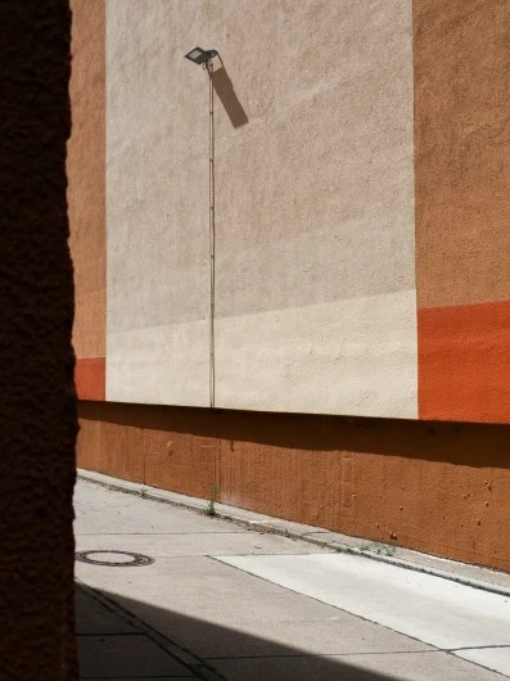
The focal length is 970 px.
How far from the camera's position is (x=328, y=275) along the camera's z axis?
465 inches

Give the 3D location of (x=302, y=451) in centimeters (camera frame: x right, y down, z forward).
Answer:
(61, 143, 1252)

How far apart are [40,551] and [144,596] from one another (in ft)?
23.3

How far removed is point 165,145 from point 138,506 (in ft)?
19.9

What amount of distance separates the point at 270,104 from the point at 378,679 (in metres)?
8.99

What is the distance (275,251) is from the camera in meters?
13.0

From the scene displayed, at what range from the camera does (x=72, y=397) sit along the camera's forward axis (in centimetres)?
152

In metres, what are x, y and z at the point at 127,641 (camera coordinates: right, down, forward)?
(-0.88, 2.09, 6.78)

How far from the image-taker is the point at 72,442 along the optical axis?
154cm

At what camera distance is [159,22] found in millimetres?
16852

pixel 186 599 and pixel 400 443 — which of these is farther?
pixel 400 443

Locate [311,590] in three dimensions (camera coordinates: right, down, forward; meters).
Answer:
(0.51, 2.27, 8.79)

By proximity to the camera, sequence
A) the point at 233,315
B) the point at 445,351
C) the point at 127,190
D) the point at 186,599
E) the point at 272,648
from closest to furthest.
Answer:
the point at 272,648
the point at 186,599
the point at 445,351
the point at 233,315
the point at 127,190

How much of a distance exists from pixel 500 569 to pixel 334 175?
5.08 m

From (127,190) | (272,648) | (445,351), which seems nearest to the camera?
(272,648)

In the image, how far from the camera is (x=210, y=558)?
1039 centimetres

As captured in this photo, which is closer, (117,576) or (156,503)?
(117,576)

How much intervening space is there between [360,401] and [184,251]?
557 centimetres

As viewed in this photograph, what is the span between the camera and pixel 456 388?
967 centimetres

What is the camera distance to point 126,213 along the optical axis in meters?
18.0

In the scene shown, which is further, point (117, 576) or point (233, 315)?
point (233, 315)

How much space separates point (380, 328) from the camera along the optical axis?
10.9m

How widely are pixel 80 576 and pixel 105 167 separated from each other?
11.4 metres
